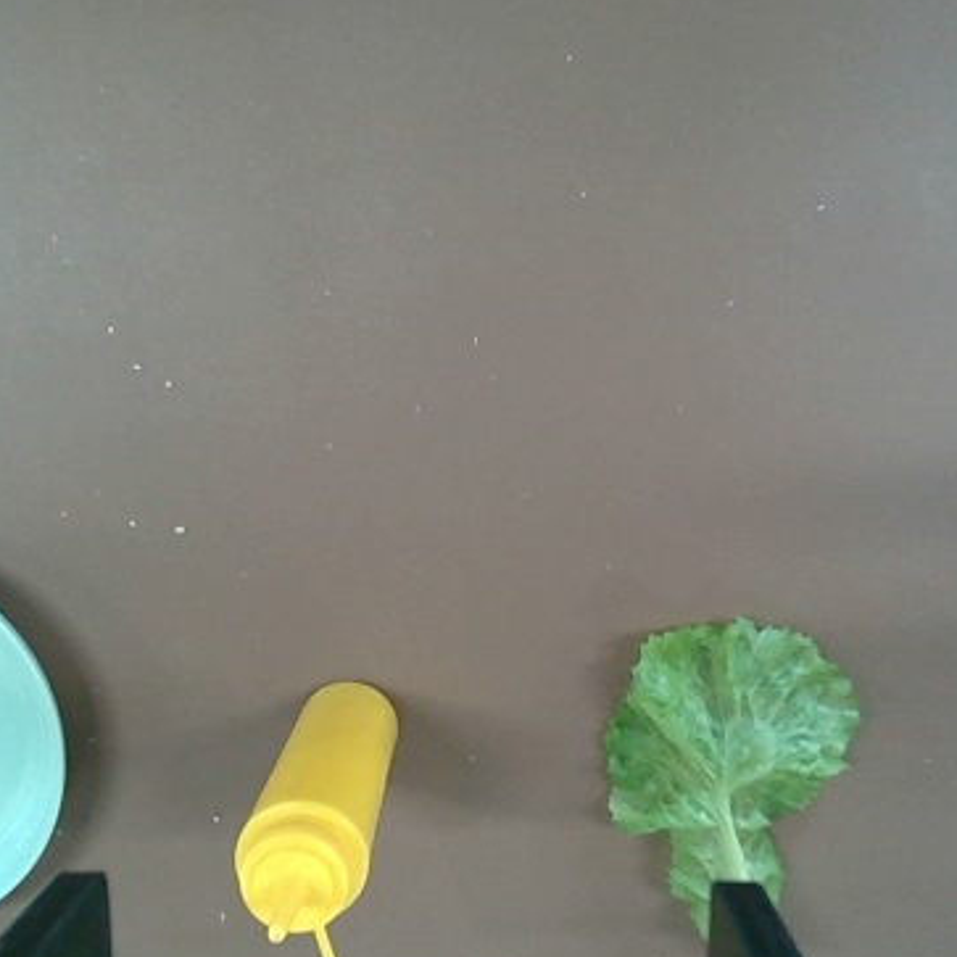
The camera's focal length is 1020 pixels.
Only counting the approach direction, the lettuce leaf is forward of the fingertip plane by 11.6 inches.
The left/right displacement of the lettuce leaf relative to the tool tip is 5.0 inches right.
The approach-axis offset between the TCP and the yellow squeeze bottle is 6.9 inches.
